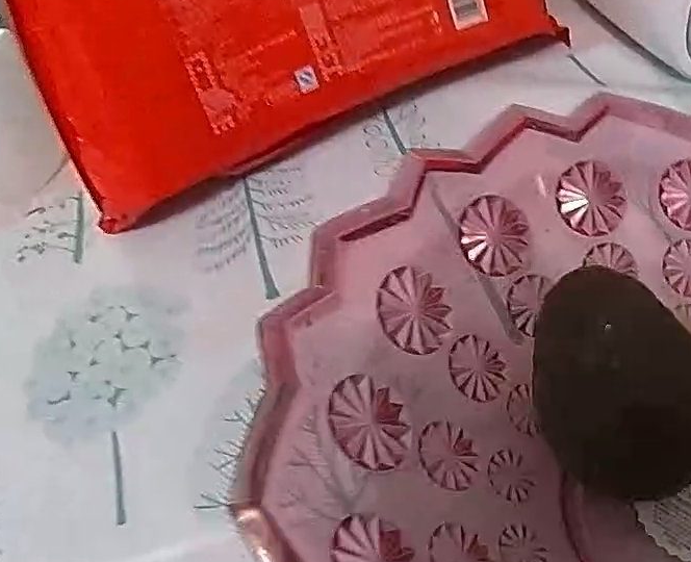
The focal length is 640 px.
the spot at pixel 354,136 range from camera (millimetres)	350
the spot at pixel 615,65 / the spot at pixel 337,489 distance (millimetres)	330
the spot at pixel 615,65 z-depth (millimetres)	367
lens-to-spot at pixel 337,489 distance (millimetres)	161
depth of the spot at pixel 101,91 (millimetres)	280
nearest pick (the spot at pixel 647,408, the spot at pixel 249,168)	spot at pixel 647,408
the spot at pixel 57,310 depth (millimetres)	307
